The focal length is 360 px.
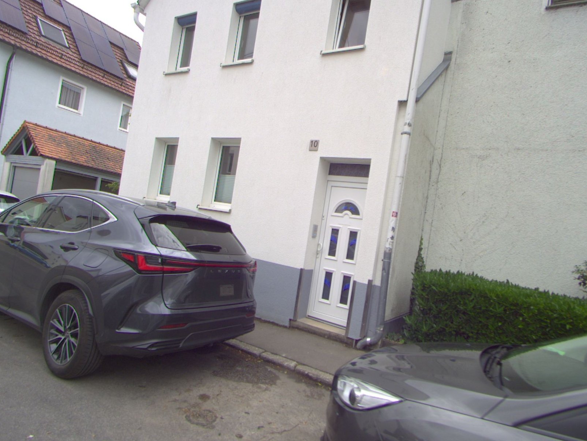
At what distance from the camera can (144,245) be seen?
320 centimetres

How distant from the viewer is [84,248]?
3385 millimetres

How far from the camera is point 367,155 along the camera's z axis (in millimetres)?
5015

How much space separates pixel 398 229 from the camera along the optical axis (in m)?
4.75

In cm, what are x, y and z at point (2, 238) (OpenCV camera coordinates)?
(-313, 19, 414)

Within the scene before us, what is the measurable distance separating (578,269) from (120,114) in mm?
21943

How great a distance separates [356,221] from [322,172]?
0.88 meters

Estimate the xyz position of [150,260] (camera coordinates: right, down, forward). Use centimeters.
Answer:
(-118, 32, 310)

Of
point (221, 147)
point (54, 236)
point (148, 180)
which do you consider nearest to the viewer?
point (54, 236)

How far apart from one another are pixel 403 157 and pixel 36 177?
552 inches

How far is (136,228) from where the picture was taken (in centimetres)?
330

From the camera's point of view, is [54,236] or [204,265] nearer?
[204,265]

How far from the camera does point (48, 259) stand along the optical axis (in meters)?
3.59

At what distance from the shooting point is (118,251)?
3185 millimetres

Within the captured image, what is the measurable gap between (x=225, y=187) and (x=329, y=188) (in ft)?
7.53

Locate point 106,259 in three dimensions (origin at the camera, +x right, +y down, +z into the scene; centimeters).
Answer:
(-160, 32, 322)

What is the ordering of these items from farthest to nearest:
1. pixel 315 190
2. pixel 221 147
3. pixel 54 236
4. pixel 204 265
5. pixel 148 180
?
pixel 148 180, pixel 221 147, pixel 315 190, pixel 54 236, pixel 204 265

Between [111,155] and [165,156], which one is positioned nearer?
[165,156]

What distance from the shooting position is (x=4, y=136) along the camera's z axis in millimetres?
16896

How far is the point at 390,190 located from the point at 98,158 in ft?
45.6

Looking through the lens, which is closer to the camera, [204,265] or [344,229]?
[204,265]

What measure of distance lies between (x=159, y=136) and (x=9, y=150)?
10777 mm

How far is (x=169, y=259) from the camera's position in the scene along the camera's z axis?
3254 millimetres
